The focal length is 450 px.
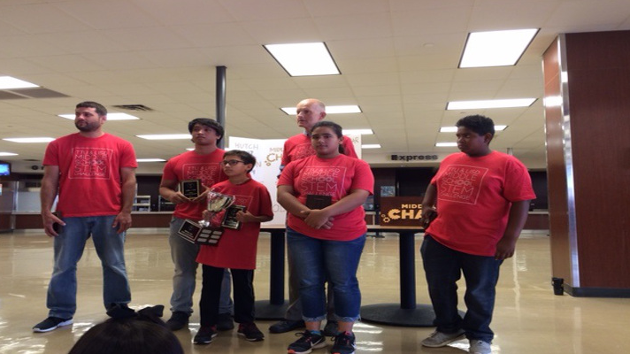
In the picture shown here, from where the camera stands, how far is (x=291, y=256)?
2829 millimetres

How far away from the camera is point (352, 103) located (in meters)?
8.32

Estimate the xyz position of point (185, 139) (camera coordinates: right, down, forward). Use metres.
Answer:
(-3.67, -1.06, 12.85)

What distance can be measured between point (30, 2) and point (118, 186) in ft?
7.63

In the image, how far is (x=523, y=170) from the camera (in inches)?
100.0

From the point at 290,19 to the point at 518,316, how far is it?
3429 millimetres

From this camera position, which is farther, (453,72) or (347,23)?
(453,72)

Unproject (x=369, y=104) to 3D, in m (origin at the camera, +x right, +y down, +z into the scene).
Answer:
(1.01, -1.34, 8.44)

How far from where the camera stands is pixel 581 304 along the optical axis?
4.06 metres

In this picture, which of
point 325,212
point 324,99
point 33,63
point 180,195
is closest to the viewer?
point 325,212

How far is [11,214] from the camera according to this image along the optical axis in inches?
657

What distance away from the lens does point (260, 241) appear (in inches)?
472

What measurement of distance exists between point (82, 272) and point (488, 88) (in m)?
6.56

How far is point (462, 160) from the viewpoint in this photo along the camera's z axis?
8.95 feet

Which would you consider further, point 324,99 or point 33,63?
point 324,99

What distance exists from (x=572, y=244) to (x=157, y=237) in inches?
463

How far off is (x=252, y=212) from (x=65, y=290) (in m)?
1.42

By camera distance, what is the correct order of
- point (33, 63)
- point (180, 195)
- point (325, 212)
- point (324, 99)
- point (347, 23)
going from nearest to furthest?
point (325, 212), point (180, 195), point (347, 23), point (33, 63), point (324, 99)

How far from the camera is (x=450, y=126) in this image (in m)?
10.7

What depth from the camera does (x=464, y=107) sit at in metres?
8.66

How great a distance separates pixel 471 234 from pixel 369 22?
2878mm

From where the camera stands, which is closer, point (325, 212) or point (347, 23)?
point (325, 212)

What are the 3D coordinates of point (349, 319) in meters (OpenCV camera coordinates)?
(0.20, 0.80, 2.55)
